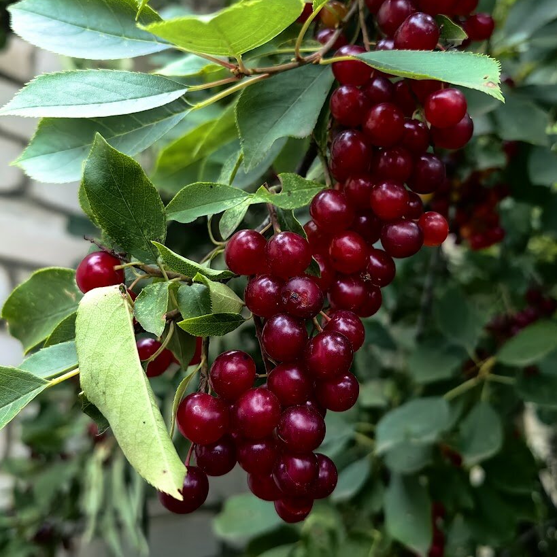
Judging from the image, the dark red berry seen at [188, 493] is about 0.01 m long.
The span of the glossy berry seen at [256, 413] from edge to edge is 0.01 m.
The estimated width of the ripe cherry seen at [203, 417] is 0.01 m.
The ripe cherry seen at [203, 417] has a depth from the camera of 0.17 m.
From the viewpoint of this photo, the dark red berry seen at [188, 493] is 0.18 m away.
